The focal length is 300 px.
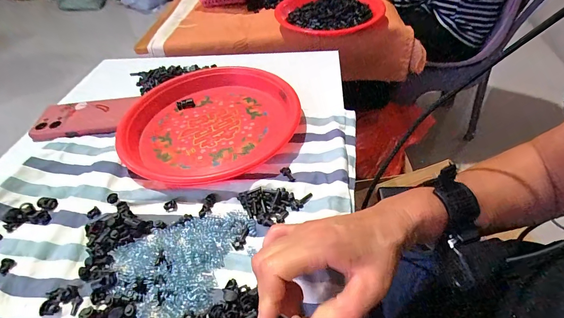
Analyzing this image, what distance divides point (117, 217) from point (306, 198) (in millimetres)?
213

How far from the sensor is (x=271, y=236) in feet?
0.866

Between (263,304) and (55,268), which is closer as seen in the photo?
(263,304)

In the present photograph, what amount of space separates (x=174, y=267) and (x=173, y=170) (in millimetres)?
139

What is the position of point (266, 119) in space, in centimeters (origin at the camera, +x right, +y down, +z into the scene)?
(-2.4, -6.0, 45.4)

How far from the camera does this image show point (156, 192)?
14.08 inches

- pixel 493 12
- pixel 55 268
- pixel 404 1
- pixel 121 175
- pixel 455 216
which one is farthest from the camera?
pixel 404 1

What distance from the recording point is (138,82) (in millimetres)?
570

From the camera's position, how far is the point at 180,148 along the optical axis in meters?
0.422

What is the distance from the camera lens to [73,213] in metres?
0.352

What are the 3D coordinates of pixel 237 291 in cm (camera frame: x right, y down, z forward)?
(-4.0, 12.0, 27.0)

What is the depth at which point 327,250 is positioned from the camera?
0.208 m

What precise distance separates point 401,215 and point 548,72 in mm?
1678

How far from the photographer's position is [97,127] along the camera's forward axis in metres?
0.466

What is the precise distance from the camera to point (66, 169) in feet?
1.346

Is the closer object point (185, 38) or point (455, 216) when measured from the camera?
point (455, 216)

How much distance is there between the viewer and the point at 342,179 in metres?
0.348

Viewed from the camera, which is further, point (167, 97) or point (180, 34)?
point (180, 34)

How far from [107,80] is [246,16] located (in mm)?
460

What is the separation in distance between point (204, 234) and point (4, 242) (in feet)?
0.768

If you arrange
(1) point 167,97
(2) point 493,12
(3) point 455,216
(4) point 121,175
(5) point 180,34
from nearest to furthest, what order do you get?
(3) point 455,216, (4) point 121,175, (1) point 167,97, (5) point 180,34, (2) point 493,12

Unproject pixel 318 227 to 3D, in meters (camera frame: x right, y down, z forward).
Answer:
(0.027, 0.052, 0.224)

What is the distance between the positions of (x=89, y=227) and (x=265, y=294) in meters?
0.241
